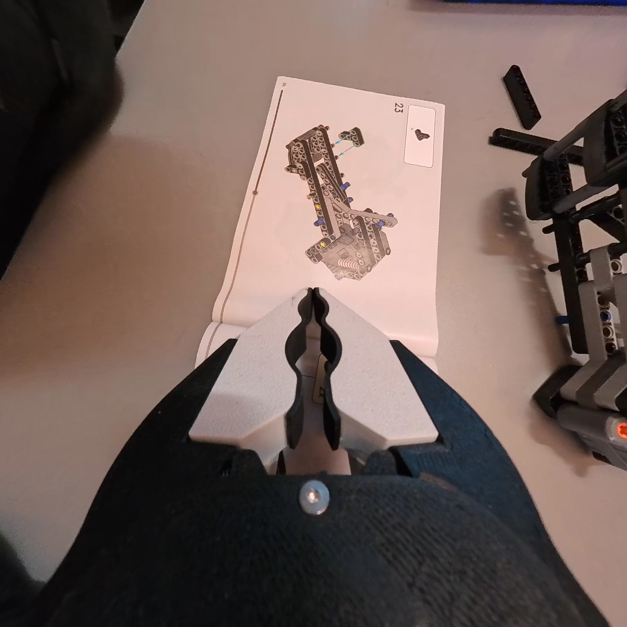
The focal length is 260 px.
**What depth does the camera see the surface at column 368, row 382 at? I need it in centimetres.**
8 centimetres or so.

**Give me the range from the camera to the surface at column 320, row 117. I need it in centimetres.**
Depth: 19 centimetres.

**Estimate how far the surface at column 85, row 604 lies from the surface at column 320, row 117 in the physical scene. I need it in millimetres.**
Best guess: 244 millimetres.

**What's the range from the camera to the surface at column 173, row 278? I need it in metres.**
The depth is 0.16 metres.

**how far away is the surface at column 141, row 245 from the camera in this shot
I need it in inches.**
Maybe 6 inches.

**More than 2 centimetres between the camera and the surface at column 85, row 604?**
Yes.

